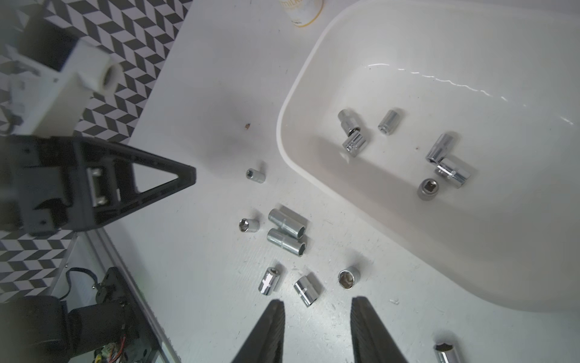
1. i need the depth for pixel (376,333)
68 mm, roughly.
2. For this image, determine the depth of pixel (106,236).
I'd estimate 411 mm.
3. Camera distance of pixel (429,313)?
Its depth is about 175 mm.
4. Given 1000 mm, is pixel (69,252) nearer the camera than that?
Yes
